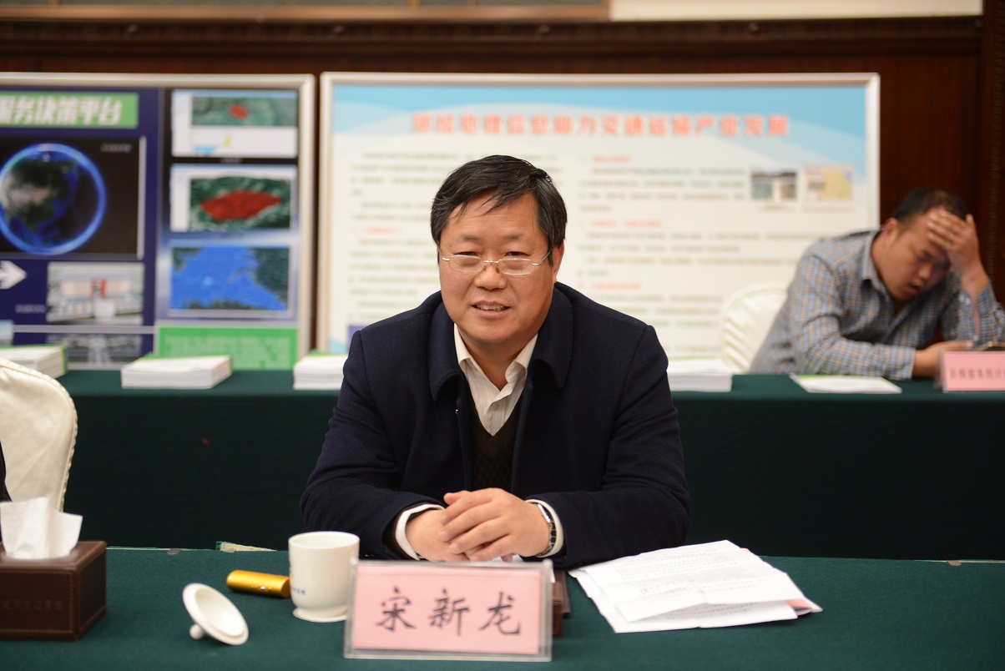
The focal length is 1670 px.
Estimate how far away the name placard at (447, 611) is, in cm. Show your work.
Opposite edges: (349, 611), (552, 611)
True size ≈ 20.2 cm
Size in pixels = 552 - 349 = 203 px
Depth = focal length · true size / size in pixels = 1670 · 20.2 / 203 = 166.2 cm
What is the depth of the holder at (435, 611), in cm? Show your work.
Opposite edges: (349, 609), (551, 612)
True size ≈ 20.1 cm
Size in pixels = √((551 - 349)² + (612 - 609)²) = 202 px
Depth = focal length · true size / size in pixels = 1670 · 20.1 / 202 = 166.2 cm
